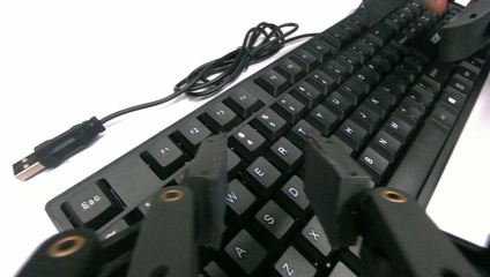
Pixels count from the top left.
The USB plug @ column 58, row 148 is roughly 1.3 cm across.
The distance between the lens and the USB plug @ column 58, row 148 is 13.1 cm.
